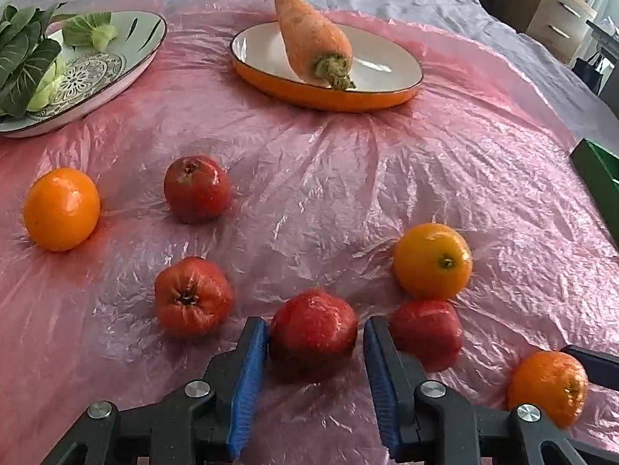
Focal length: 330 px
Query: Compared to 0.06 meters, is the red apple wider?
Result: No.
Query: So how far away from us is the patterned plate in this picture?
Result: 0.25 meters.
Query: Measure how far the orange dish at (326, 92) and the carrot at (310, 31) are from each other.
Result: 0.06 meters.
